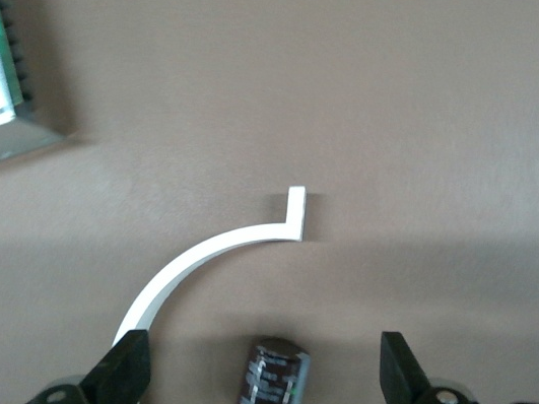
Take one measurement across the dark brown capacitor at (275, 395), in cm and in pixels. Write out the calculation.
True size: about 2.8 cm
Opposite edges: (241, 387), (301, 402)
Size in pixels = sqrt((301 - 241)^2 + (402 - 387)^2) = 62 px
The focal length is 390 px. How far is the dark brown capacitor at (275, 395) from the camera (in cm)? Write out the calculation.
Depth = focal length * true size / size in pixels = 390 * 2.8 / 62 = 17.6 cm
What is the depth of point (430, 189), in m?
0.206
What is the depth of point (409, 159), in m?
0.208
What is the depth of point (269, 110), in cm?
21.2
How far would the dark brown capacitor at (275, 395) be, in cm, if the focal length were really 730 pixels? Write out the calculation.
Depth = focal length * true size / size in pixels = 730 * 2.8 / 62 = 33.0 cm
